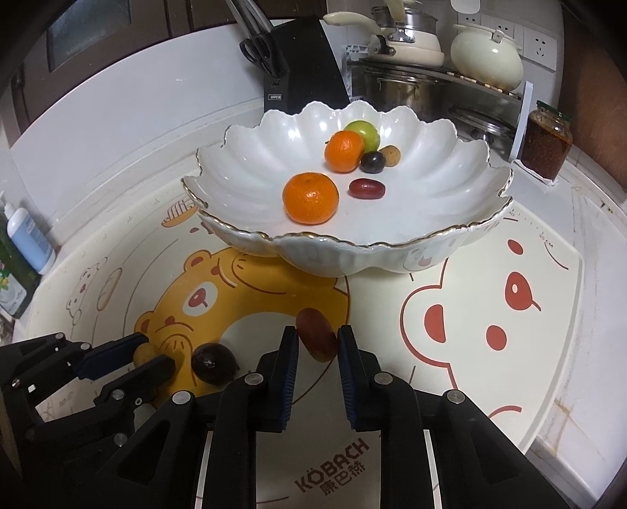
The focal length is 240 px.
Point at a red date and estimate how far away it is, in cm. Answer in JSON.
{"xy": [362, 188], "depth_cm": 21.2}
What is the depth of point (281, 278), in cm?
18.0
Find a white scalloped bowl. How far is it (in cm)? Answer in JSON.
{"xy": [445, 197], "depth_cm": 20.8}
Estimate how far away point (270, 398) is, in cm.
7.3
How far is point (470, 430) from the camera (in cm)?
5.0
